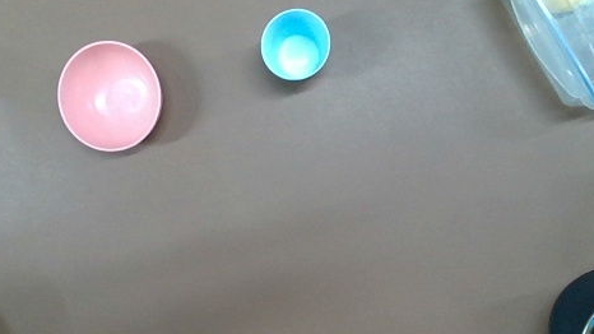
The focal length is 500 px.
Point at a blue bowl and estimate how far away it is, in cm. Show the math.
Pixel: (296, 40)
Endpoints: (295, 9), (295, 79)
Span in the image = 79 - 9 = 70 px
Physical span ~ 8.6 cm
Depth = focal length * physical span / span in the image = 500 * 8.6 / 70 = 61.4 cm
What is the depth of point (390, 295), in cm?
64.7
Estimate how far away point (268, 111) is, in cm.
63.6
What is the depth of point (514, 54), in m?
0.586
